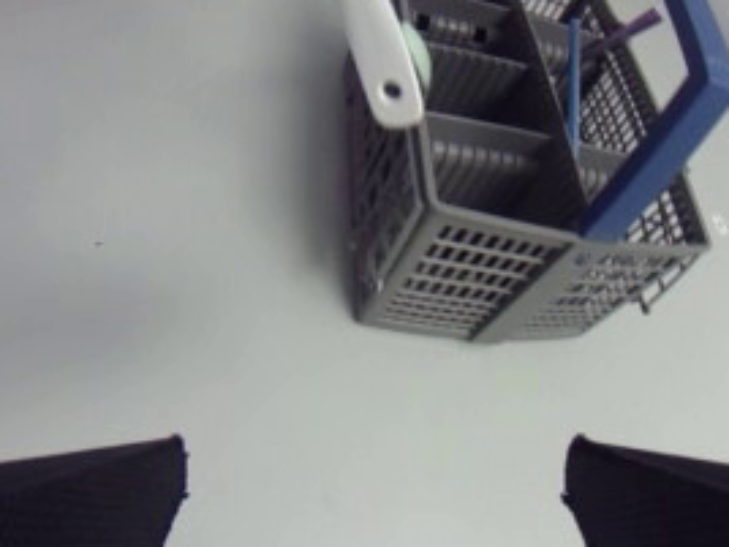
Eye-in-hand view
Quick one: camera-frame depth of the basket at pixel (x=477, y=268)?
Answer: 26.9 cm
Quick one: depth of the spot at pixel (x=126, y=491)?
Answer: 8.0 cm
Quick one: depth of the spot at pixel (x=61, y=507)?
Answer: 6.2 cm
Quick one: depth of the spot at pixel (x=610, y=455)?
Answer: 8.6 cm
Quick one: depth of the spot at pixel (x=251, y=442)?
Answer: 28.4 cm
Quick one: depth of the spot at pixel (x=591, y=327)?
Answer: 34.8 cm
